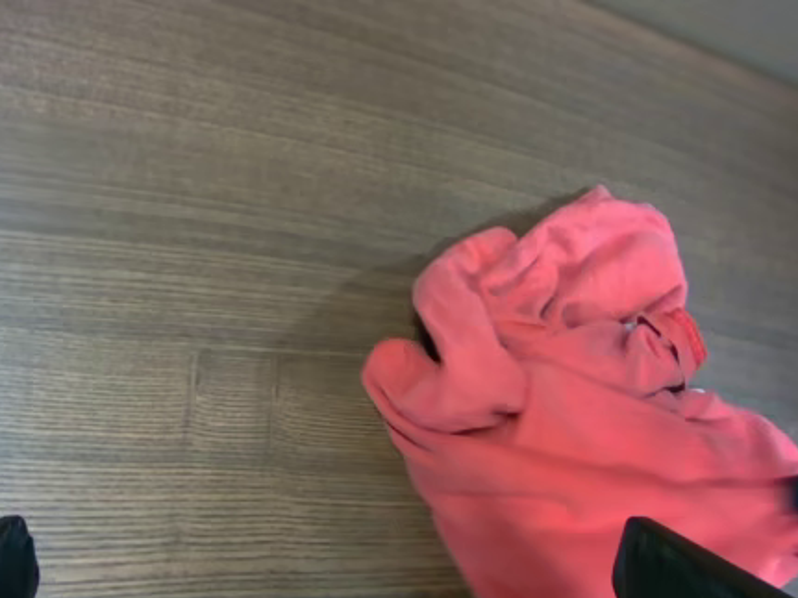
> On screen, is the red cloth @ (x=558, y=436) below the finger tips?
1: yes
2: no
2
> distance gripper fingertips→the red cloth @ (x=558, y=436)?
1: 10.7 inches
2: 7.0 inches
2
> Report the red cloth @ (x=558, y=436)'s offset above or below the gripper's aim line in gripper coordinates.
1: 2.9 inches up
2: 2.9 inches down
2
